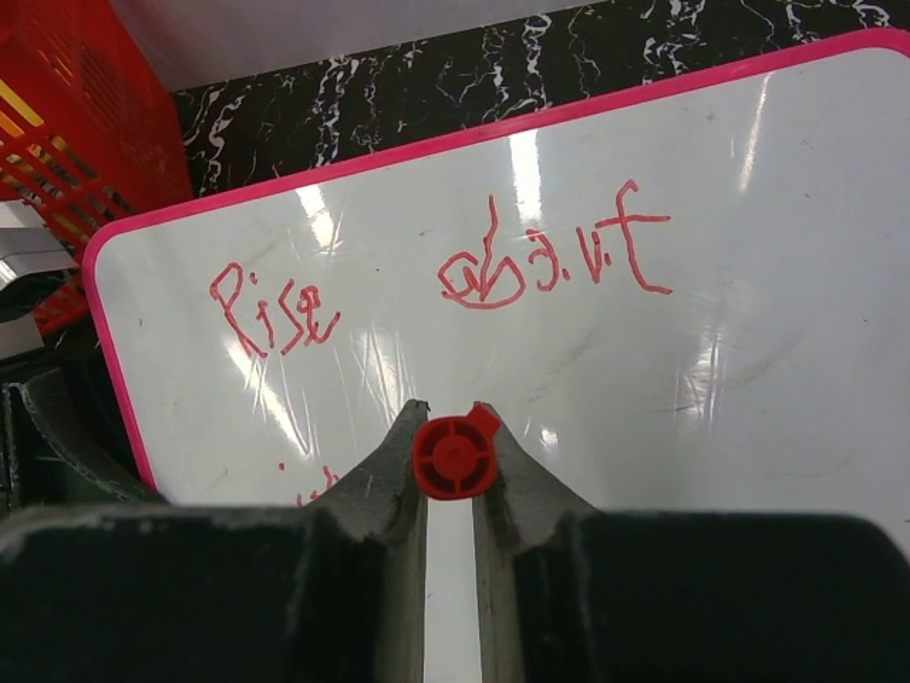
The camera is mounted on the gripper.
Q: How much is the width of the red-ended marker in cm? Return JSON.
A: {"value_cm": 1.5}
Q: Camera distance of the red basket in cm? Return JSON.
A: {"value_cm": 38.3}
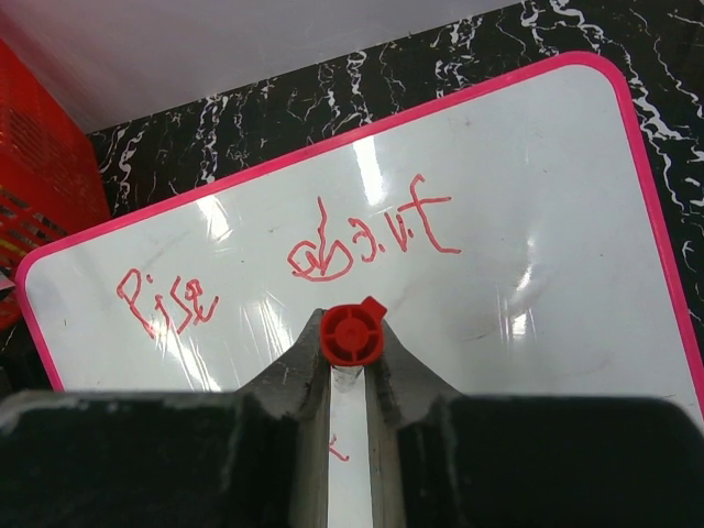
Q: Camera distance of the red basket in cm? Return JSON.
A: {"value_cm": 42.0}
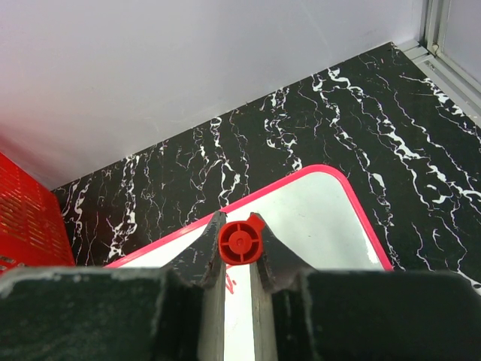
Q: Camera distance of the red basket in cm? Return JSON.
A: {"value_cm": 47.0}
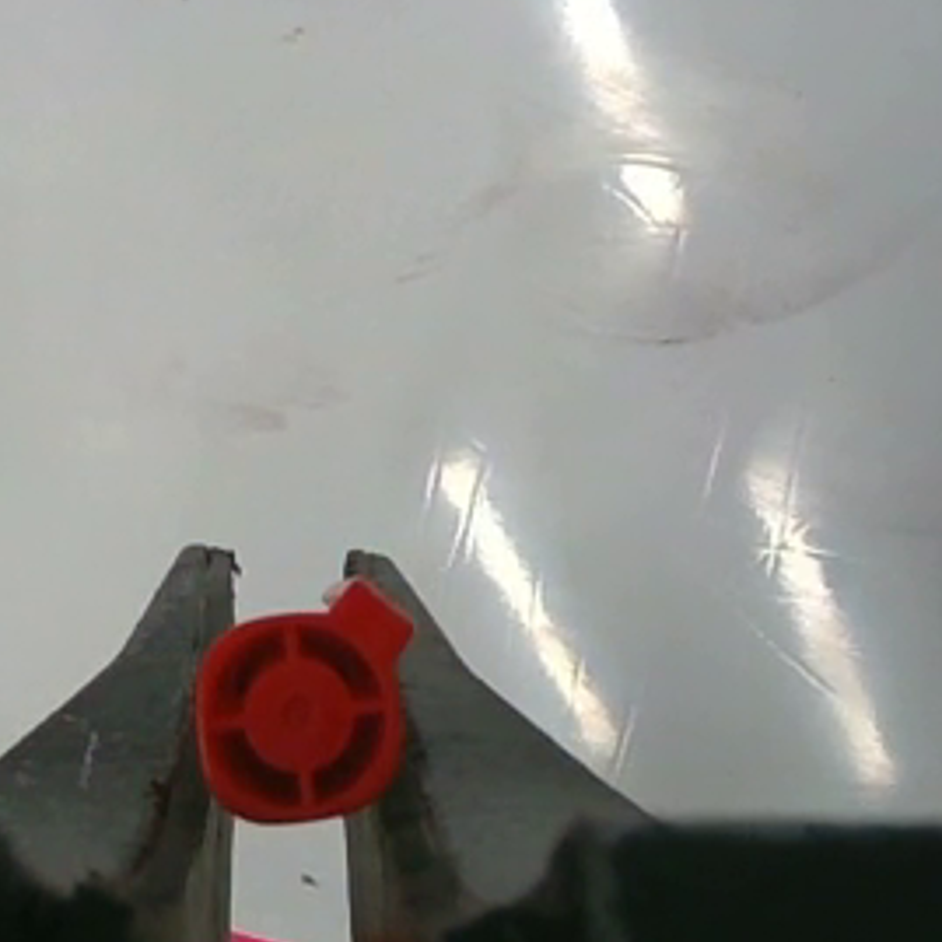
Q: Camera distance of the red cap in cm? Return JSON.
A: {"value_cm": 9.3}
